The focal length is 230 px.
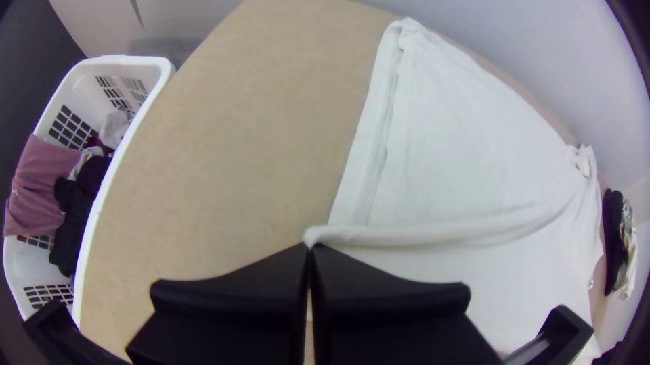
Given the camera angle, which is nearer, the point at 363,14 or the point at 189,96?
the point at 189,96

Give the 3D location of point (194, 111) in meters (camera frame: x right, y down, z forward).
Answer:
(-0.120, -0.080, 0.217)

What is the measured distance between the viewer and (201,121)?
214mm

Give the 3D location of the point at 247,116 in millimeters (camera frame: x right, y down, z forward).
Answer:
(-60, -69, 216)

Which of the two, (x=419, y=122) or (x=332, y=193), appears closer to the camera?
(x=332, y=193)

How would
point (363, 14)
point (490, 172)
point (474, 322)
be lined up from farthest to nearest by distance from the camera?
point (363, 14) > point (490, 172) > point (474, 322)

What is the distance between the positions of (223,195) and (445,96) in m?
0.276

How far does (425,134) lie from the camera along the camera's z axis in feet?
0.718

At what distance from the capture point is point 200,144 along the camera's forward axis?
8.12 inches

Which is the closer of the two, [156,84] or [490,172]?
[490,172]

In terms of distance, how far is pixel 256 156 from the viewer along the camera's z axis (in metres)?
0.204

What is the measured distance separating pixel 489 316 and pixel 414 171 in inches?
7.25

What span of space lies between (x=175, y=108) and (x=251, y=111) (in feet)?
0.304

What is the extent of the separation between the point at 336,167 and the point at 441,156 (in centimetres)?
11.4

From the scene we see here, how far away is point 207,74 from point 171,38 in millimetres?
435

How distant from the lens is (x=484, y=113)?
9.35 inches

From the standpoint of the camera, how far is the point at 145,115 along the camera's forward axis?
22.0 cm

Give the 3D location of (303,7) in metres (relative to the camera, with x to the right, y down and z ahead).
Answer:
(-0.008, -0.279, 0.284)

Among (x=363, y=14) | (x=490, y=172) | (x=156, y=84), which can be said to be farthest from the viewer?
(x=363, y=14)

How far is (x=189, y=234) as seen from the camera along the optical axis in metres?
0.181

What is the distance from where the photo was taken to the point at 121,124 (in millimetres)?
391

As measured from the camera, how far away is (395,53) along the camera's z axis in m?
0.257

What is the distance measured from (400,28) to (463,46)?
0.128m
